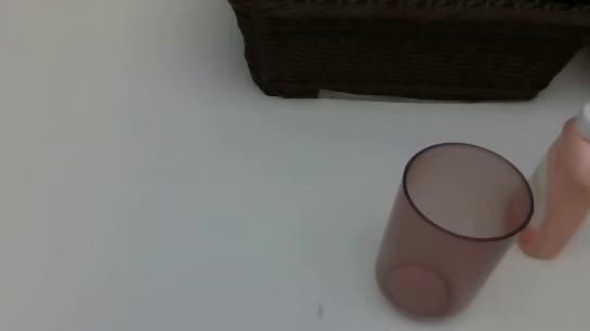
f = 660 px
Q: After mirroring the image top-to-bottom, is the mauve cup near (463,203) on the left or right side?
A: right
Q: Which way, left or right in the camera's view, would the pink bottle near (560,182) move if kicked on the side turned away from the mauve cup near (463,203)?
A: left
